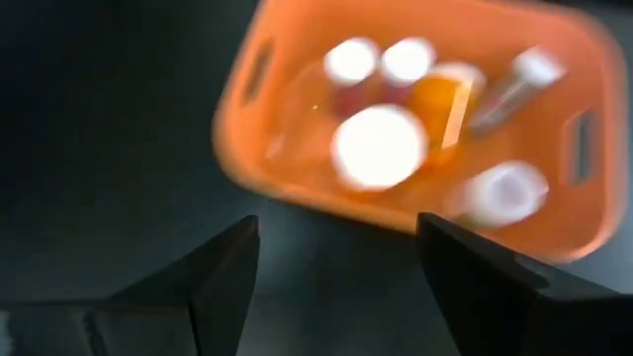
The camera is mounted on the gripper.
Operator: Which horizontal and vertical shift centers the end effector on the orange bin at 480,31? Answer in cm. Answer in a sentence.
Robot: 9.1 cm to the right and 7.0 cm up should do it.
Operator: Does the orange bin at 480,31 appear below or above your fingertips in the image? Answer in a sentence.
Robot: In the image, the orange bin at 480,31 is above the fingertips.
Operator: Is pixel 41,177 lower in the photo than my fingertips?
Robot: No.
